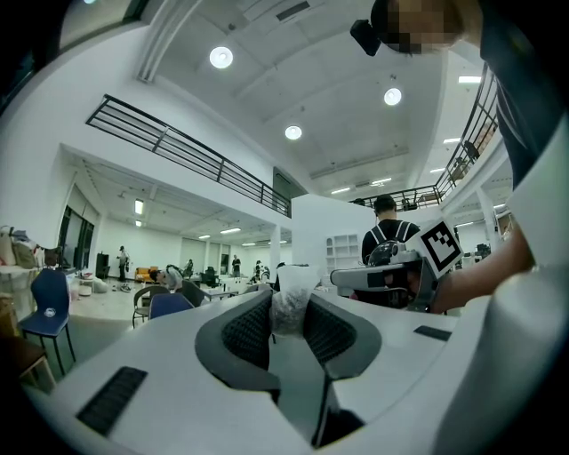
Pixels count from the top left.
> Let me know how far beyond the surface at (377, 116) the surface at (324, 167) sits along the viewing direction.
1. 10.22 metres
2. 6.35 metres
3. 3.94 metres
3. 3.94 metres
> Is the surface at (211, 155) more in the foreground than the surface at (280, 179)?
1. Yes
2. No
1. Yes
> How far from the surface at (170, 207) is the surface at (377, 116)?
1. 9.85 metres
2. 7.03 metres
1. 9.85 metres
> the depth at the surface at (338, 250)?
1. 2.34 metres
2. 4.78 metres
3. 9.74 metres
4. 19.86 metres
2. 4.78 metres
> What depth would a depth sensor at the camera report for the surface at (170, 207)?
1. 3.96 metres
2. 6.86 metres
1. 3.96 metres
